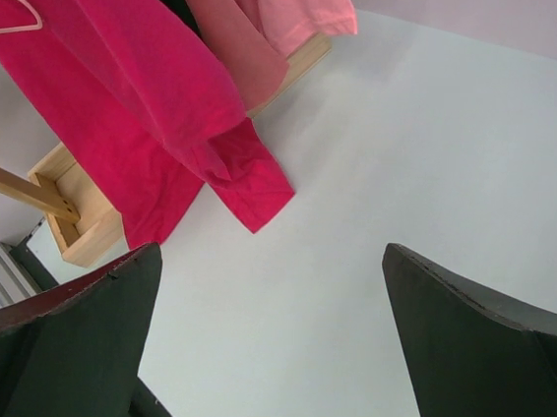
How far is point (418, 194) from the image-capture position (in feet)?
1.704

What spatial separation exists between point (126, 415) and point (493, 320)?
10.7 cm

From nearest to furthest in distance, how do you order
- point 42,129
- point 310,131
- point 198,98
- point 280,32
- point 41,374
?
point 41,374 → point 198,98 → point 280,32 → point 310,131 → point 42,129

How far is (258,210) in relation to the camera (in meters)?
0.586

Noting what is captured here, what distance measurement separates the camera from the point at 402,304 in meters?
0.128

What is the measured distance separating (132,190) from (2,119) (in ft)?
0.940

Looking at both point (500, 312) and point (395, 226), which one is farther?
point (395, 226)

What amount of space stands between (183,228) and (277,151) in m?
0.196

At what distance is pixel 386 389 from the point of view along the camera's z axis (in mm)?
444

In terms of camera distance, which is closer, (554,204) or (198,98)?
(198,98)

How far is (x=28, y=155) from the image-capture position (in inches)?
28.70

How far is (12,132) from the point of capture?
0.688 m

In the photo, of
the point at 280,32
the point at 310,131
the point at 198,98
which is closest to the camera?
the point at 198,98

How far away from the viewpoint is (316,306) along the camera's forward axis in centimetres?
50.7

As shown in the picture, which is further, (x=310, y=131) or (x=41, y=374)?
(x=310, y=131)

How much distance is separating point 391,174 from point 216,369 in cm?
36.0

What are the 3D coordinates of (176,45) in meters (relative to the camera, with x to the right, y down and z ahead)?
(-0.096, -0.154, 0.359)

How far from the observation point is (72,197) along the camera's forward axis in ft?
2.373

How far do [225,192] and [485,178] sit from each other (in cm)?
37.0

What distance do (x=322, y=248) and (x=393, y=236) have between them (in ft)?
0.315

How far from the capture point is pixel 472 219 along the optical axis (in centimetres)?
48.4

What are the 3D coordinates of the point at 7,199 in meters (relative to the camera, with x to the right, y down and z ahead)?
(-0.528, -0.018, 0.737)

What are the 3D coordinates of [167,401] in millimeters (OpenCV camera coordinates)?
(-152, 266, 525)
